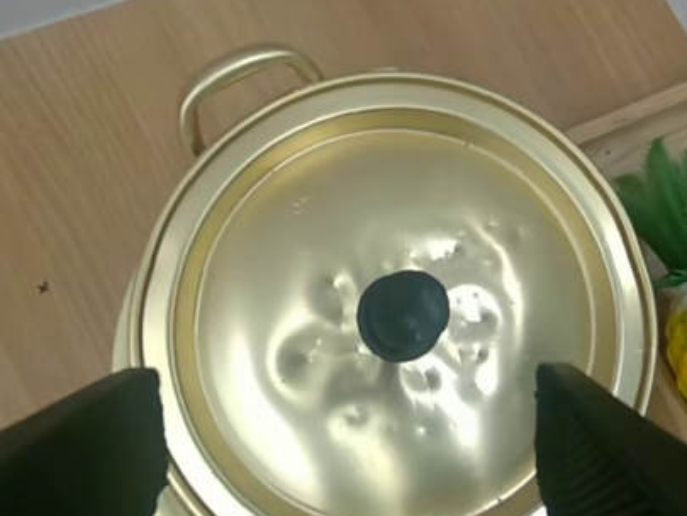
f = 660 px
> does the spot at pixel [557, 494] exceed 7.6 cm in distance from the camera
yes
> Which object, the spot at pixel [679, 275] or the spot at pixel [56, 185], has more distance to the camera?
the spot at pixel [56, 185]
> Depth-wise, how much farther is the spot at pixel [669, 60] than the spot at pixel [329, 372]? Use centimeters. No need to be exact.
11 cm
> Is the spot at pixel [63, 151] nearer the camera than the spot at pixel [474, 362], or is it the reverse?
the spot at pixel [474, 362]
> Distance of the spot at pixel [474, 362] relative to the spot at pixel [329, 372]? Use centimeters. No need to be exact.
5 cm
